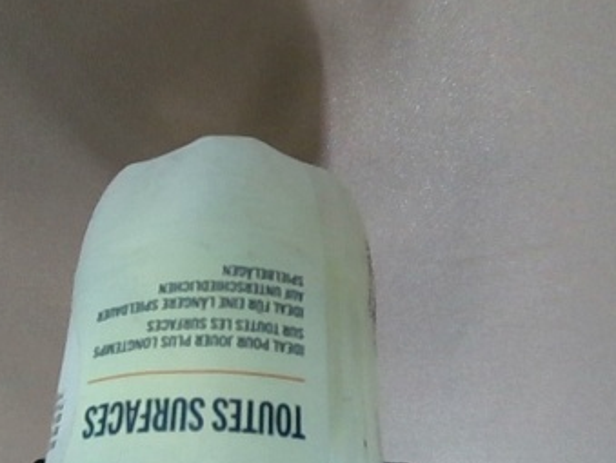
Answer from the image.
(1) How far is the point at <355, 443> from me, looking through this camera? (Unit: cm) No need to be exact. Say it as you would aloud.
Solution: twelve centimetres
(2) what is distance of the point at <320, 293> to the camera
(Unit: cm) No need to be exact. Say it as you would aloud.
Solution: thirteen centimetres
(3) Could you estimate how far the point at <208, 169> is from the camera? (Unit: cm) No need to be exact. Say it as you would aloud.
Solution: fourteen centimetres
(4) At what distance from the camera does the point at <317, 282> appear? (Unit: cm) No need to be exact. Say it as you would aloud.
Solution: thirteen centimetres
